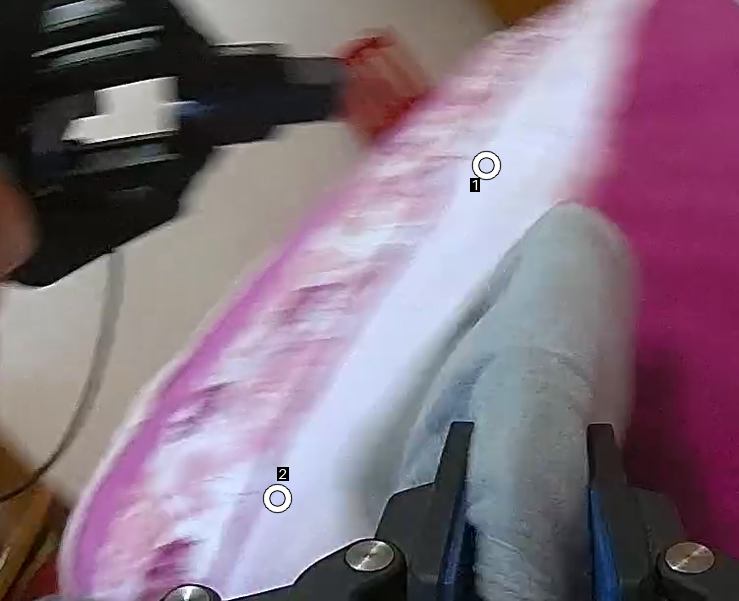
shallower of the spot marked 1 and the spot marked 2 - The spot marked 2.
